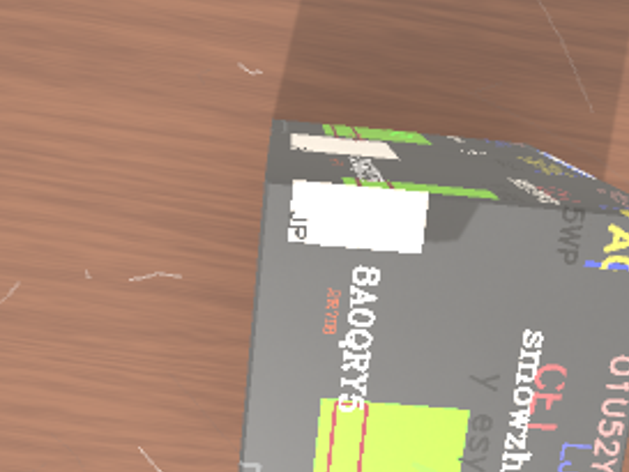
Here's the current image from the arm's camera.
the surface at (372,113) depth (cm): 22.4
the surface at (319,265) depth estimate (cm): 14.1
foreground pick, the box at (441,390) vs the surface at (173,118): box at (441,390)
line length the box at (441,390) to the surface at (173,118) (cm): 11.2
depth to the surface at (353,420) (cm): 14.8
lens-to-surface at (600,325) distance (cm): 14.5
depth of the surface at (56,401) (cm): 24.1
